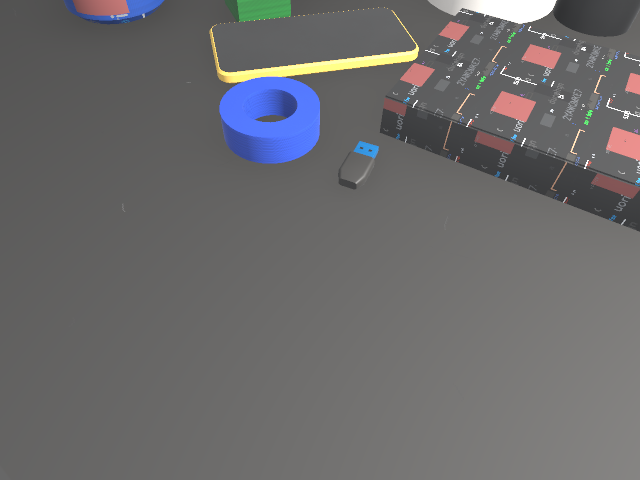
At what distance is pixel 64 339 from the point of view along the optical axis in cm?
19.8

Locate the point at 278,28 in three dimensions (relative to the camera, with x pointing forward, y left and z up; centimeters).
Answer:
(34.6, 3.1, 15.7)

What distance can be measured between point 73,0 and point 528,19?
13.86 inches

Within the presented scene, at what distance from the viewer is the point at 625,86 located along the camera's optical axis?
277 mm

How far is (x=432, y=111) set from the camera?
0.258 m

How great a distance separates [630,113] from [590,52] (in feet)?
0.209

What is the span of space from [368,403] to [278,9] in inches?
12.17

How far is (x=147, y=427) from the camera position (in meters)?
0.176

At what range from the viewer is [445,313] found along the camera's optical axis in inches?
8.22

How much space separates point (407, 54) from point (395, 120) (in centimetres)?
8.5

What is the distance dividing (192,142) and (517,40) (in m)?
0.221

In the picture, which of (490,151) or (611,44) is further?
(611,44)

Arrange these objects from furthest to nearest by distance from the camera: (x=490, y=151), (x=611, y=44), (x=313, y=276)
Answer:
(x=611, y=44)
(x=490, y=151)
(x=313, y=276)

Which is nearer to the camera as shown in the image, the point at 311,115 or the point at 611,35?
the point at 311,115

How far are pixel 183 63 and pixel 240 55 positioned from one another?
4.2 cm

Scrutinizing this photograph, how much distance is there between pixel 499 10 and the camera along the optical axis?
365mm

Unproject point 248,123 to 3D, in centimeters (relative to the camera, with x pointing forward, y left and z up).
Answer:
(26.0, 4.0, 6.5)

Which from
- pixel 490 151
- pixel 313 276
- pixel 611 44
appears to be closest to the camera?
pixel 313 276

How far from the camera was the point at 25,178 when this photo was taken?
25.7cm

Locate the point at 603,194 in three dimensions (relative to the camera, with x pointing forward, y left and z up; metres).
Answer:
(0.237, -0.144, 0.023)

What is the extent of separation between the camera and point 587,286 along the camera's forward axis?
21.9 cm

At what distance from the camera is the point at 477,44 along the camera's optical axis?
303 millimetres

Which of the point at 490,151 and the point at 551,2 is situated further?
the point at 551,2
